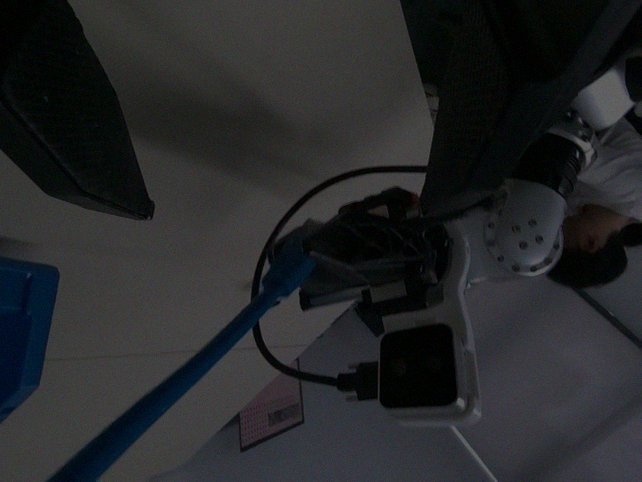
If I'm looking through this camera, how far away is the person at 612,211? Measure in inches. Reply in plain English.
The estimated depth of the person at 612,211 from the camera is 39 inches.
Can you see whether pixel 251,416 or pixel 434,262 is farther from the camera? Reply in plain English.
Out of pixel 251,416 and pixel 434,262, the one further from the camera is pixel 251,416.
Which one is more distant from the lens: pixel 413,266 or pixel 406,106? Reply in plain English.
Of the two, pixel 413,266 and pixel 406,106, the farther is pixel 406,106.
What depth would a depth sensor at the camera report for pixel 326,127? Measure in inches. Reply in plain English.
The depth at pixel 326,127 is 13 inches.
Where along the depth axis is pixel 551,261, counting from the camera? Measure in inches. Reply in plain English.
From where the picture was taken, pixel 551,261 is about 11 inches away.
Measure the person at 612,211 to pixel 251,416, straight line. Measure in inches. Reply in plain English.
The estimated distance from pixel 251,416 to the person at 612,211 is 42 inches.
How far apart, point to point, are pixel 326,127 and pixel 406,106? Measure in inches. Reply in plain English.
The distance separating pixel 326,127 and pixel 406,106 is roughly 4 inches.
